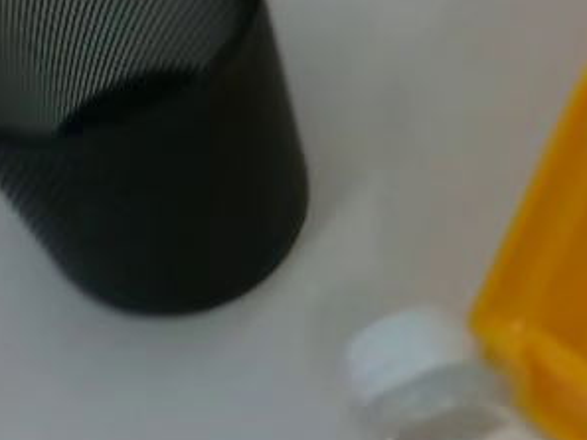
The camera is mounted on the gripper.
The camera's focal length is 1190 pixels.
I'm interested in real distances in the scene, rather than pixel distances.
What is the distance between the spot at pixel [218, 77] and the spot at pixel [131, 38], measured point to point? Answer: 101 mm
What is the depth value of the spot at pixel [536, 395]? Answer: 271 mm
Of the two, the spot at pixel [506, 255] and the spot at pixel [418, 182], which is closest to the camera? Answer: the spot at pixel [506, 255]
